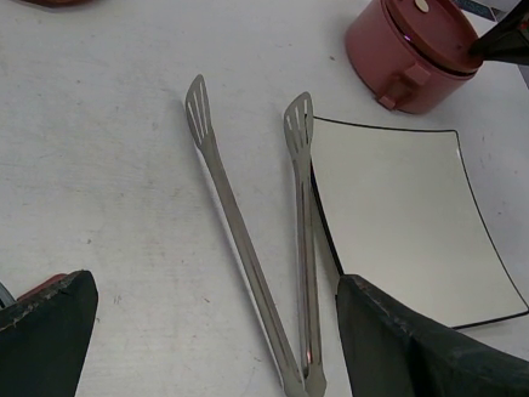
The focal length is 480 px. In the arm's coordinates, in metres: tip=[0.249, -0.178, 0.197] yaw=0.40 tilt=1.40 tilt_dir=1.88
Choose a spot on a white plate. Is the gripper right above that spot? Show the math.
White plate: at (400, 214)
Going straight down, the gripper lands at: (90, 383)
Gap right in the image ≈ 0.271 m
Gap up in the image ≈ 0.178 m
Image right, in the arm's axes = (cos(yaw), sin(yaw)) = (cos(0.40), sin(0.40)) = (0.921, 0.389)
Image up, in the arm's axes = (-sin(yaw), cos(yaw)) = (-0.389, 0.921)
Move = gap right * image right + gap up * image up = 0.271 * (0.921, 0.389) + 0.178 * (-0.389, 0.921) = (0.180, 0.269) m
New position = tip + move = (0.249, -0.178) + (0.180, 0.269) = (0.429, 0.091) m
Length of the move = sqrt(0.180^2 + 0.269^2) = 0.324 m
Lined up (within 0.02 m)? 0.324 >= 0.02, so no
